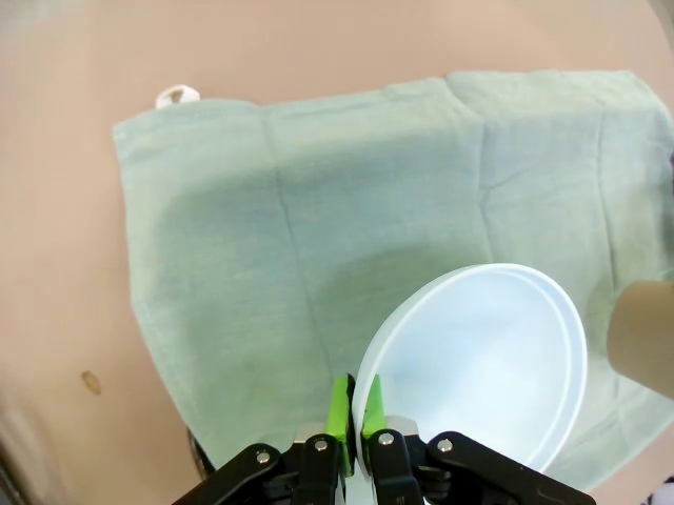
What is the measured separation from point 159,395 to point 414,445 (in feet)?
0.47

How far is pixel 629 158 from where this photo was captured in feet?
0.79

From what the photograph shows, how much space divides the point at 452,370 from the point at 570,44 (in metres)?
0.29

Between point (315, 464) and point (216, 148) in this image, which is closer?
point (315, 464)

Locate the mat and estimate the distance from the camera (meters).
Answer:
(315,210), 0.182 meters

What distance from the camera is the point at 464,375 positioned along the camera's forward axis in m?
0.16

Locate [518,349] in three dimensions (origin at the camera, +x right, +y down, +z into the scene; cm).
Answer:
(8.6, 4.1, 15.7)

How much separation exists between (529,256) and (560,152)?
7.9cm

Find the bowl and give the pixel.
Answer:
(486, 357)

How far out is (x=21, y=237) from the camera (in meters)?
0.16

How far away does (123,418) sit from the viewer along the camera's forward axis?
0.584 feet

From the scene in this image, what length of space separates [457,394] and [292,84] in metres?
0.18

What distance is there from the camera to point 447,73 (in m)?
0.21

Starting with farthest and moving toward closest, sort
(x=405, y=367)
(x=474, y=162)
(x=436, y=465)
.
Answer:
1. (x=474, y=162)
2. (x=405, y=367)
3. (x=436, y=465)

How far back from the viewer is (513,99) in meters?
0.21

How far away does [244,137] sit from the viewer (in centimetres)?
17.8

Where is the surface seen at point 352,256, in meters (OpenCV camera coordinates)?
(0.011, -0.002, 0.192)

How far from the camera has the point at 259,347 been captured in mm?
181

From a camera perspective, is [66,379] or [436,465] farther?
[66,379]
